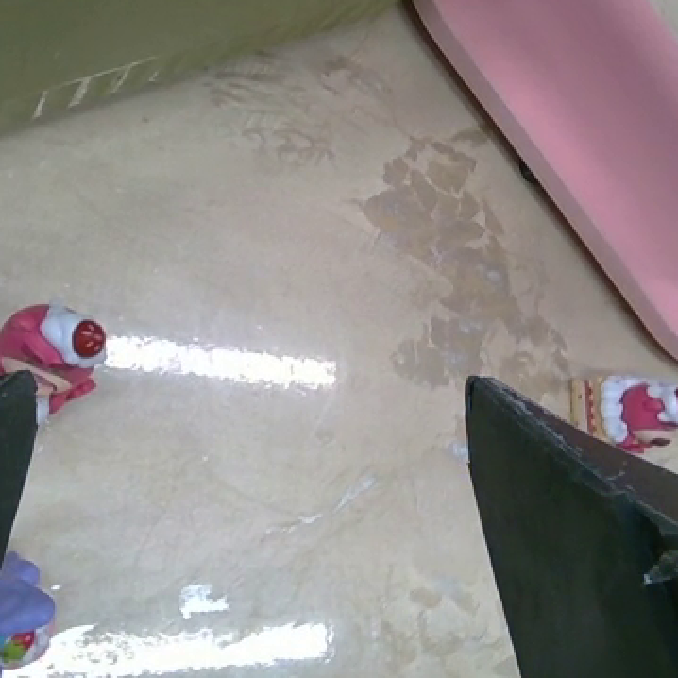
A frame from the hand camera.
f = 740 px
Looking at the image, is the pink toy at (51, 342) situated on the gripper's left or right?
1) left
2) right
1
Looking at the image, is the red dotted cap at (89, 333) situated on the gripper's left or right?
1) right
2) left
2
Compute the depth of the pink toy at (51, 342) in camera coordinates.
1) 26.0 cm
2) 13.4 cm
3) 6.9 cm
1
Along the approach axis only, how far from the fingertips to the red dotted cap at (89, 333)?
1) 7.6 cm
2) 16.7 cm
1
